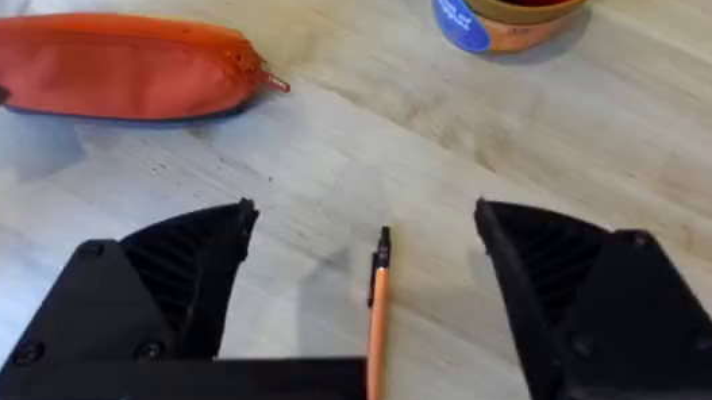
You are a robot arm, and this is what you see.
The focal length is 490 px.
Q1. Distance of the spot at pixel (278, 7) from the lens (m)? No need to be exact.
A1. 0.46

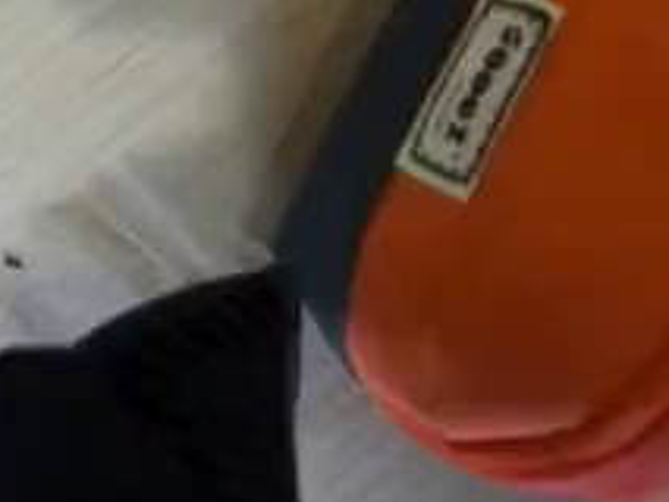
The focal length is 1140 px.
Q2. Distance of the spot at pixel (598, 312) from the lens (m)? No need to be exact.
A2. 0.17

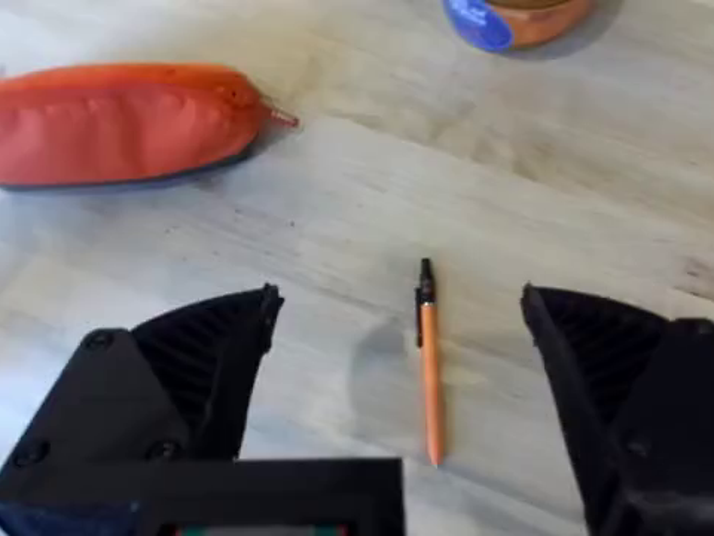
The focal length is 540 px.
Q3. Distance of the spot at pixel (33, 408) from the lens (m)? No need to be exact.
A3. 0.44

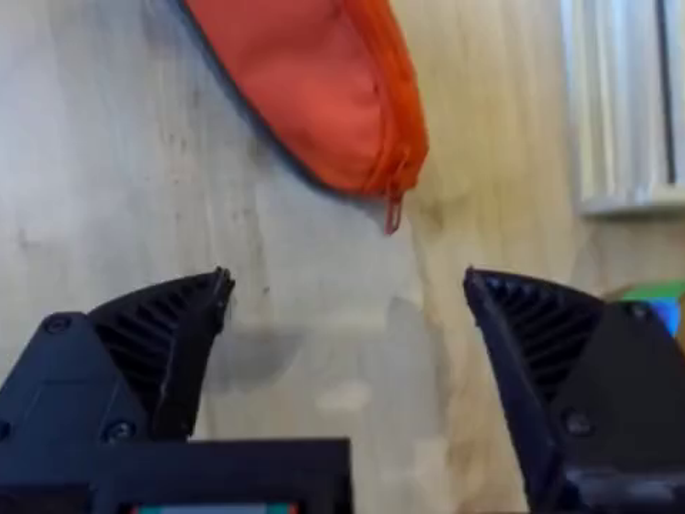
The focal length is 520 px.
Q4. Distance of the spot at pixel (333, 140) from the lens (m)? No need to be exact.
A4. 0.26

